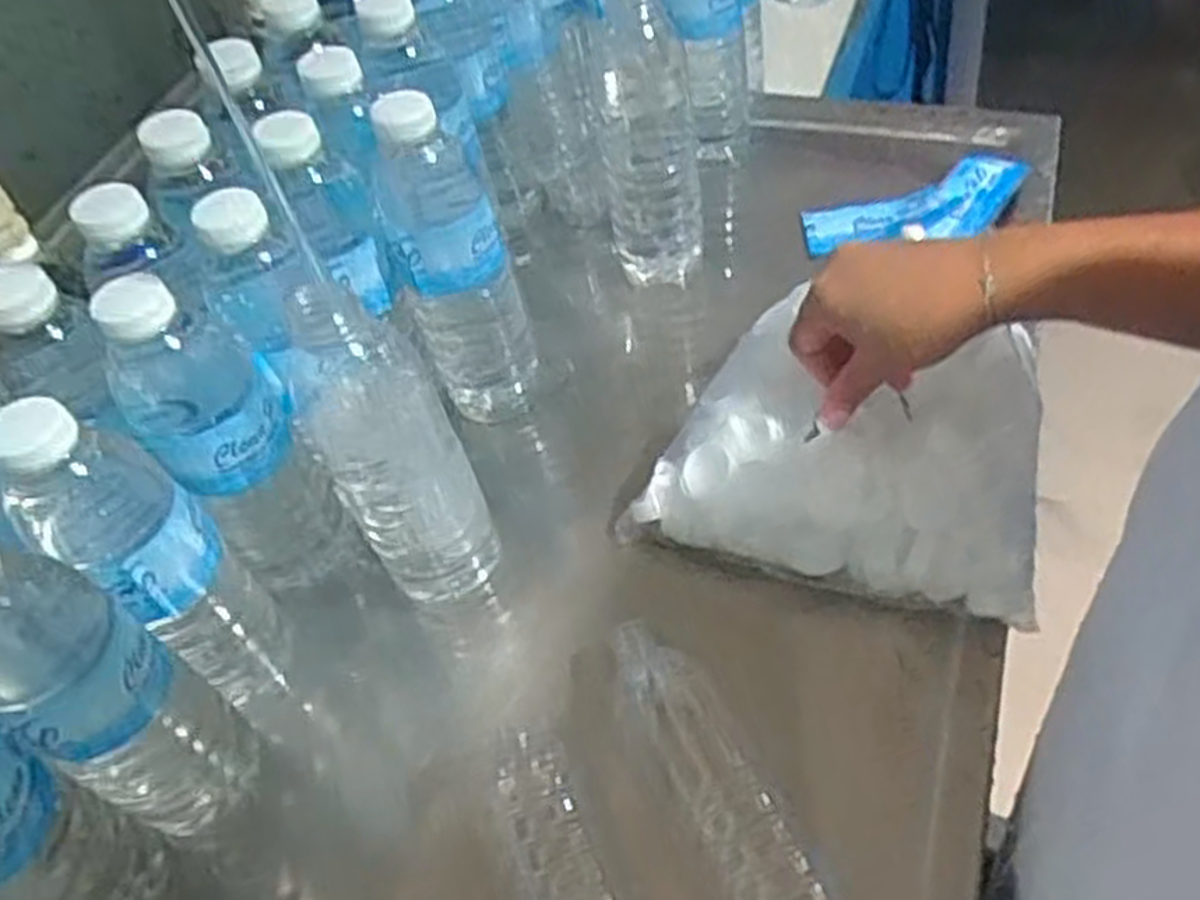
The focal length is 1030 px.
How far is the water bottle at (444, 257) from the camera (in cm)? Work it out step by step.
Opposite edges: (399, 89), (503, 420)
Actual span ≈ 20.2 cm
Span in the image = √((503 − 399)² + (420 − 89)²) = 347 px
Depth = focal length × actual span ÷ span in the image = 1030 × 20.2 ÷ 347 = 60.0 cm
